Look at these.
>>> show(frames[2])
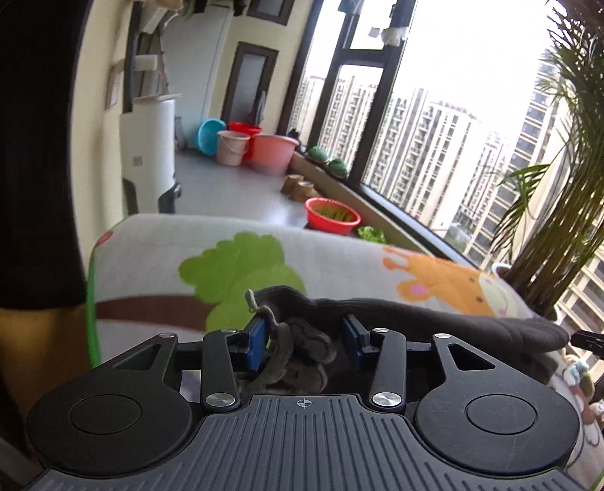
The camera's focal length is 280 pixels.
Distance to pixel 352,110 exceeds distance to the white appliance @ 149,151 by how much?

135.3 cm

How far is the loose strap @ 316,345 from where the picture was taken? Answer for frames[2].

13.6 cm

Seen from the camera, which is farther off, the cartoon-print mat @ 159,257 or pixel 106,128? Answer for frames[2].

Pixel 106,128

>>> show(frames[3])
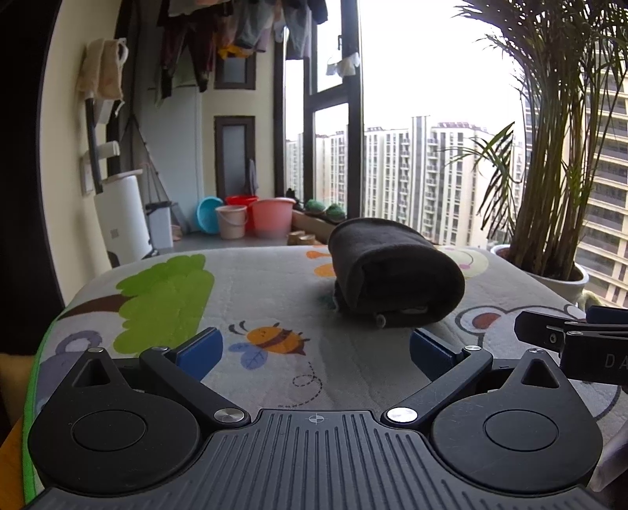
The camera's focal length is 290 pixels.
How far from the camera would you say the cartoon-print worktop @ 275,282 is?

36.0 cm

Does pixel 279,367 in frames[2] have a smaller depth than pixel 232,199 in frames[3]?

Yes

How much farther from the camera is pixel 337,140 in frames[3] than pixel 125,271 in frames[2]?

176.2 cm

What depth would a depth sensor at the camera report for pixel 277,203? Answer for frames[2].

181.0 cm

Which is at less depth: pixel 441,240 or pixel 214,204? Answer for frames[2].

Pixel 441,240

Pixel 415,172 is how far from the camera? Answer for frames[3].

150.8 cm

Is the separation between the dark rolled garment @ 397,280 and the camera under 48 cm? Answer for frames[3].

Yes

